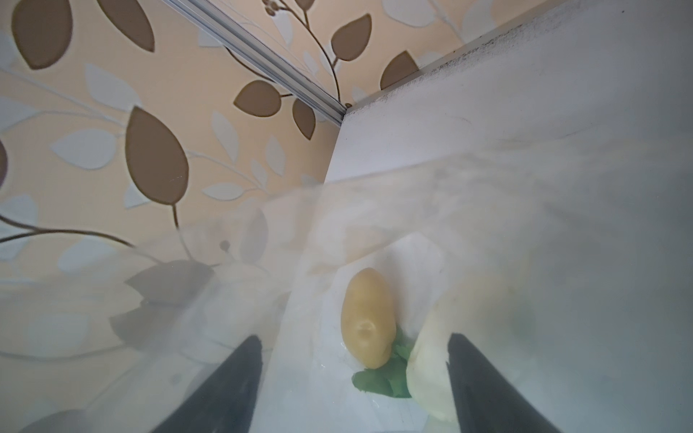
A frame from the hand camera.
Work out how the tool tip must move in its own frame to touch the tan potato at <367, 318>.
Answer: 0.6 inches right, then 4.3 inches down, then 4.2 inches forward
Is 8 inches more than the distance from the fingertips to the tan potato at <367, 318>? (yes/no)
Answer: yes
